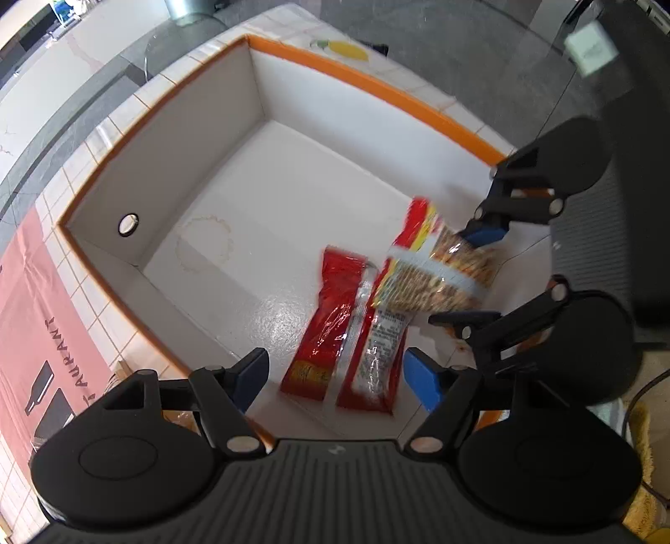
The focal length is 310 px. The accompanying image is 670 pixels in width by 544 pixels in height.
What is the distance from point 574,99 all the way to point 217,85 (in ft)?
5.059

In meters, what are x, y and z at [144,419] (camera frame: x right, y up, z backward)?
(-0.047, -0.034, -0.060)

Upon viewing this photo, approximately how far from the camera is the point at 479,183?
217 mm

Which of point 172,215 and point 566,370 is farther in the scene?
point 172,215

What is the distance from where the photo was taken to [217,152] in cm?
27.6

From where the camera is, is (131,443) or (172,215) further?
(172,215)

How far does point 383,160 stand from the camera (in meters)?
0.272

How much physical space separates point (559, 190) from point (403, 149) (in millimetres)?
160

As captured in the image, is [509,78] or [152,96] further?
[509,78]

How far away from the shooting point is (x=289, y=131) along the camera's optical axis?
28.9 centimetres

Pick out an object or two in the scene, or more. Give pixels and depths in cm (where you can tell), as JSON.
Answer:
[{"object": "pink cloth", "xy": [38, 318]}, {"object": "red packet", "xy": [351, 331], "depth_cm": 23.4}, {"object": "orange-rimmed box", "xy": [368, 88], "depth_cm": 20.1}]

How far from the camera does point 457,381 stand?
89mm

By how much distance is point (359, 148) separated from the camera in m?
0.277

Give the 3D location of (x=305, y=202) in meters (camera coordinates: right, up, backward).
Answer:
(-0.028, 0.069, -0.270)

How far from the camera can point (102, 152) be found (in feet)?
0.931

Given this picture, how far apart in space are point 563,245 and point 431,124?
0.461 ft

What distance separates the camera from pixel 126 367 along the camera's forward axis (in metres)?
0.230
